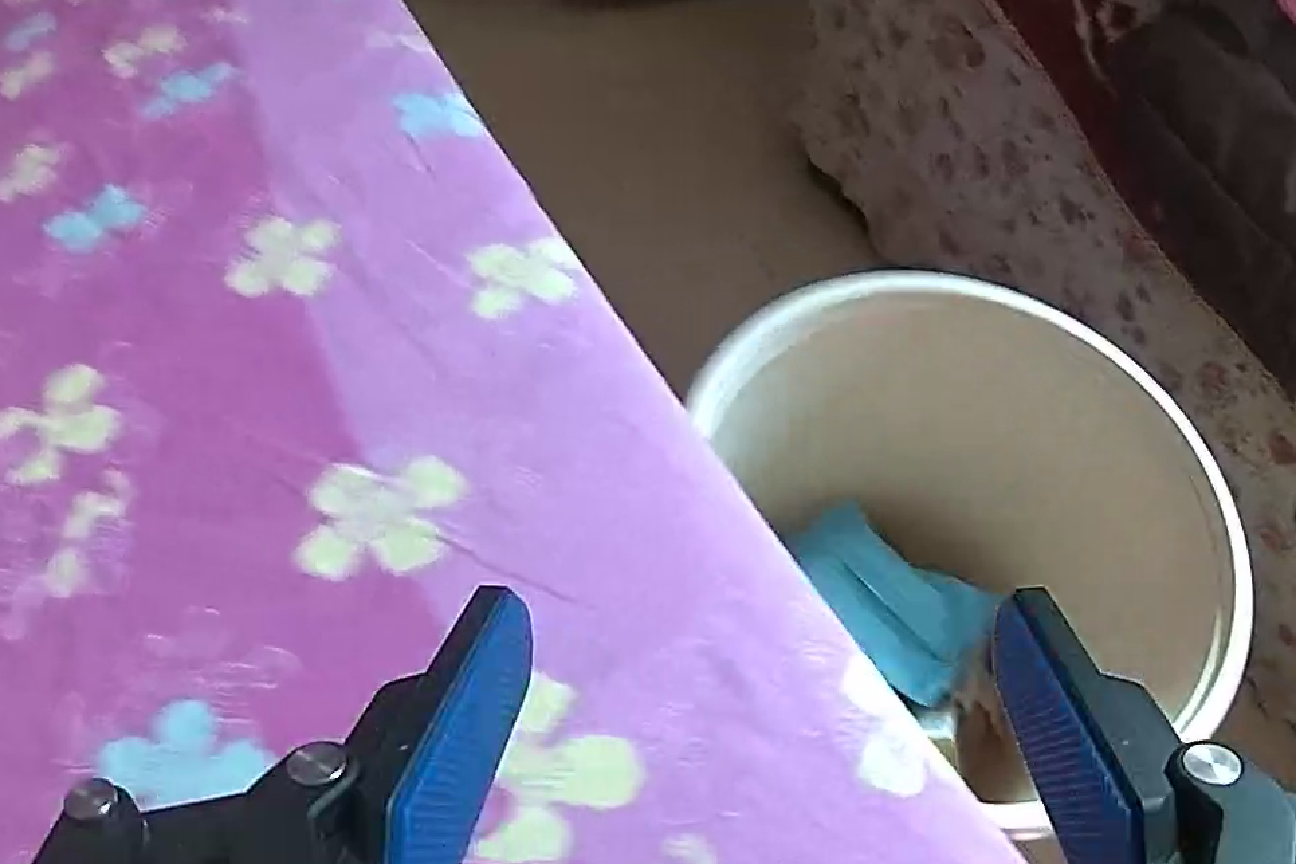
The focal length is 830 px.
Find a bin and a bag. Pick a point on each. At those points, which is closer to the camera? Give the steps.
Bin: at (1186, 436), depth ≈ 37.1 cm
Bag: at (878, 582), depth ≈ 46.3 cm
Compare the depths: 37.1 < 46.3
Answer: bin
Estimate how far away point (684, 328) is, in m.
0.870
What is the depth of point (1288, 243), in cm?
46.8
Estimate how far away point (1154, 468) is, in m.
0.389
